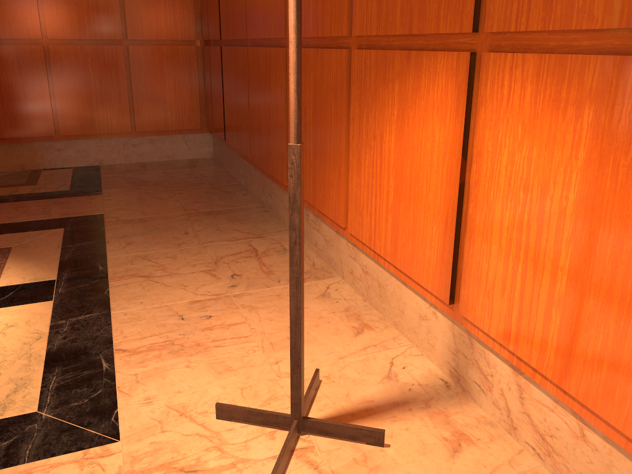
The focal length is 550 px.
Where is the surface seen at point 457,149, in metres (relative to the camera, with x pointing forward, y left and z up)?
(1.57, -0.41, 0.19)

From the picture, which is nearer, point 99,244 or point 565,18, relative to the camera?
point 565,18

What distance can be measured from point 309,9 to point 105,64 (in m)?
2.88

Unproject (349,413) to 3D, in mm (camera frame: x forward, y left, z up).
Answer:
(1646, -101, -598)

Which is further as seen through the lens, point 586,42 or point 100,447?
point 100,447

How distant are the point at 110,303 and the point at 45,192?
7.04 feet

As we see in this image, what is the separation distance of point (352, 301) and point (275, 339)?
1.45ft

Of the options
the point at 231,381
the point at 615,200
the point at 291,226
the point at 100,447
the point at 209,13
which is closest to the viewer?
the point at 615,200

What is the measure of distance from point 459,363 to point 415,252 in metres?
0.38

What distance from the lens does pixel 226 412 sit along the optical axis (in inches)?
63.1

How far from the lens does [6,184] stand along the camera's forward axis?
429 centimetres

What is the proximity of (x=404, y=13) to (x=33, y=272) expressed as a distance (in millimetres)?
2094

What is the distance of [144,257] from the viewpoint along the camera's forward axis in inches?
112

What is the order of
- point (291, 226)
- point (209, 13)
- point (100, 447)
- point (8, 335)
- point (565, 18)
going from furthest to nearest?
point (209, 13), point (8, 335), point (100, 447), point (291, 226), point (565, 18)

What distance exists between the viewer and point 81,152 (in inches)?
193

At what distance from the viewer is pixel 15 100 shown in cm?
456

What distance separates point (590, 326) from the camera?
1.19 metres

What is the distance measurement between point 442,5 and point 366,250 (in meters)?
1.03

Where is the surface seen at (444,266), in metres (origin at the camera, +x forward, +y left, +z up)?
(1.69, -0.40, -0.16)

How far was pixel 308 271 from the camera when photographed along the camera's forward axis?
267cm

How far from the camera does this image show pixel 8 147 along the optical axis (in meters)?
4.68

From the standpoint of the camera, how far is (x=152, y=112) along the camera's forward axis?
16.3 feet

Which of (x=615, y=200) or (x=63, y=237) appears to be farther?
(x=63, y=237)
